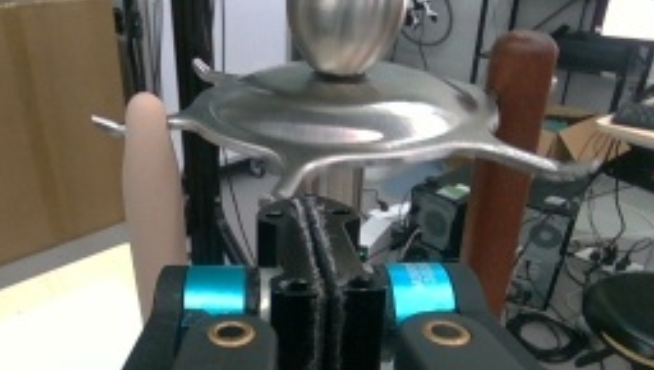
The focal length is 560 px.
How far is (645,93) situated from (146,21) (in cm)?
142.7

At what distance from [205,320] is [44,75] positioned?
2.051m

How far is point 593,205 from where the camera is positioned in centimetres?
248.4

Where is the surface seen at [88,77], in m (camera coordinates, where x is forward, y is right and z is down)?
(1.955, -0.874, -0.395)

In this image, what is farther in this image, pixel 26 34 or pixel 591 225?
pixel 591 225

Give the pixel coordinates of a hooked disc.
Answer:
(343, 116)

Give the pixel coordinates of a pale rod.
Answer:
[152,197]

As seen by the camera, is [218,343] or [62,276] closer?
[218,343]

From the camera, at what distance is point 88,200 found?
2083 mm

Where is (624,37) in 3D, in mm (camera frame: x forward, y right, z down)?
(1569, 750, -375)

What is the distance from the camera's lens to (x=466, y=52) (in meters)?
3.396

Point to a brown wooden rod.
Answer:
(507, 220)

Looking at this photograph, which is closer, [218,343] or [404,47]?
[218,343]

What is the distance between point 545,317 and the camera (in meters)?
1.727

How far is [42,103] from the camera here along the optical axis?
1.850 meters

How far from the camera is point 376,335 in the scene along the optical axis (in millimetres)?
83

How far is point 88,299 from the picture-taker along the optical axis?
694mm

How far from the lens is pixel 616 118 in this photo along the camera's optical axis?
1.461 metres

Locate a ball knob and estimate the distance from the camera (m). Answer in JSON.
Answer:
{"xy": [348, 1], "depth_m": 0.146}

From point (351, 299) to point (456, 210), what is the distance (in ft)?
5.321

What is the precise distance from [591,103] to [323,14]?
125.72 inches
